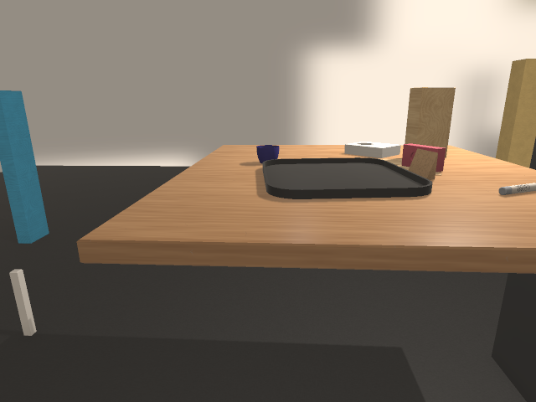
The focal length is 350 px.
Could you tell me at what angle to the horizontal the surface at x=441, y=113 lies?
90°
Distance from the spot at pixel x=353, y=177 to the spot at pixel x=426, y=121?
13.1 in
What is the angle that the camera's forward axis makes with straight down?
74°
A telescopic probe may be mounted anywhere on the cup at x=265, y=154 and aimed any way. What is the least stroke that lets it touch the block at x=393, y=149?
9.1 in
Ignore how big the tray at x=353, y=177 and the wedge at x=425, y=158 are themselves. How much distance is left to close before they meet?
0.6 in
